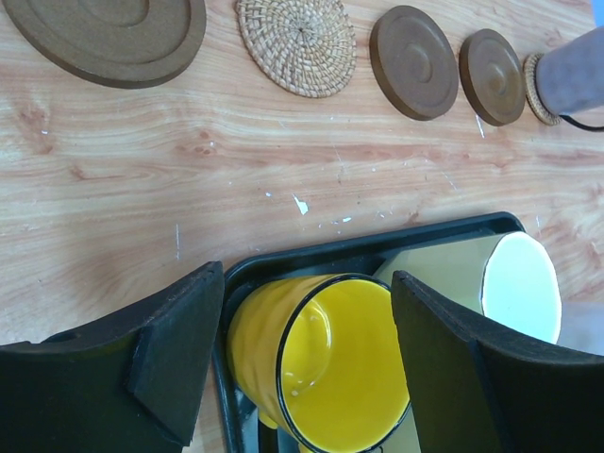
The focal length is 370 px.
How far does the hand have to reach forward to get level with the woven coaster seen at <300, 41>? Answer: 213 mm from the fingertips.
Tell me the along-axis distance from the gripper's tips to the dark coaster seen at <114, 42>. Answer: 136 mm or so.
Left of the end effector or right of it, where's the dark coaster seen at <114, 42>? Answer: Going by the photo, left.
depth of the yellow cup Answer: It's 252 mm away.
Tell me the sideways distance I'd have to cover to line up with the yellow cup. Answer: Around 6 mm to the right.
